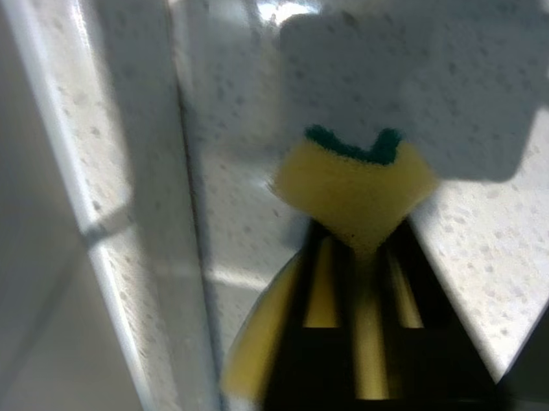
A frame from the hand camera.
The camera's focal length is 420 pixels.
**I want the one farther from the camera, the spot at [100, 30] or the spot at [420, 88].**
The spot at [420, 88], I'd say.

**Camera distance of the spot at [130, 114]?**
That's 4.6 inches.

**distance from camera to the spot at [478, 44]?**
The camera is 4.6 inches from the spot at [478, 44].

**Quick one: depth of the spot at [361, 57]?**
Around 5.0 inches.

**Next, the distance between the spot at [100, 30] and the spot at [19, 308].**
Just about 2.7 inches.

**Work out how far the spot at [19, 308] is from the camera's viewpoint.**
Depth: 4.3 inches.

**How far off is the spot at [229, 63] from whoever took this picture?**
Its depth is about 5.3 inches.

